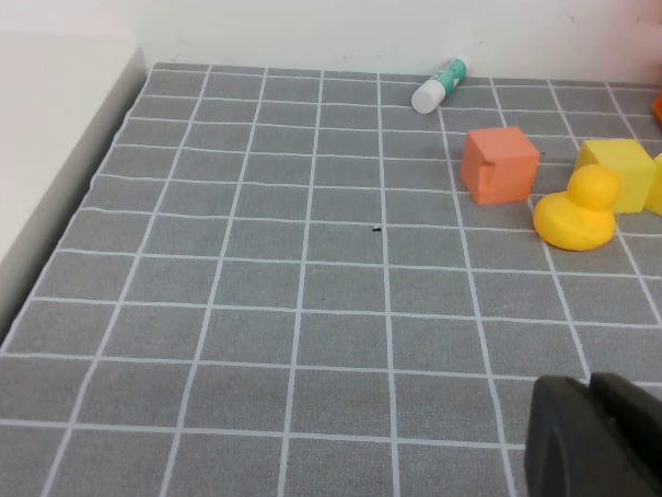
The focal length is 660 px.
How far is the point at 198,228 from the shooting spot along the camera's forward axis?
0.442 metres

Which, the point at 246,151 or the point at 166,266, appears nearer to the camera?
the point at 166,266

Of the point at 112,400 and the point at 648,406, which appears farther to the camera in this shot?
the point at 112,400

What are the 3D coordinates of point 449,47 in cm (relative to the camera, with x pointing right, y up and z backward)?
(11.0, 18.7, -62.1)

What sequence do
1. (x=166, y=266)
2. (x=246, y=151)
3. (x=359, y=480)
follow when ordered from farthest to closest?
(x=246, y=151)
(x=166, y=266)
(x=359, y=480)

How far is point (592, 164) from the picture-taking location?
0.426m

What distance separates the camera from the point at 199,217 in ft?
1.482

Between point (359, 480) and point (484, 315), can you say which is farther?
point (484, 315)

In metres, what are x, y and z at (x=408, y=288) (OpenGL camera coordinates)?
(0.047, -0.024, -0.398)

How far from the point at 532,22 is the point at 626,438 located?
576 millimetres

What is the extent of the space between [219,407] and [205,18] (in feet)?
1.381

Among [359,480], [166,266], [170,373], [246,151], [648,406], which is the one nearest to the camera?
[648,406]

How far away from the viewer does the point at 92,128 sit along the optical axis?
530 millimetres

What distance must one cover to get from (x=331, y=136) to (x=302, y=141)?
0.99 inches

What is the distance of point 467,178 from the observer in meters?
0.479

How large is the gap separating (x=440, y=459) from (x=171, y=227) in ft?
0.774

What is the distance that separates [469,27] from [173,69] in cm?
27.9

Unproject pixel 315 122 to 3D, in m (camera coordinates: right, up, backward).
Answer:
(-0.013, 0.107, -0.560)

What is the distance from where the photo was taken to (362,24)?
0.613 metres

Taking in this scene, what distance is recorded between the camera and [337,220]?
1.478 feet

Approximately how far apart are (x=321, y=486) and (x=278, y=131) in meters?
0.325

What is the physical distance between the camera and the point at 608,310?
386 mm

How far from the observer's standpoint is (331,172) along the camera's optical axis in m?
0.499
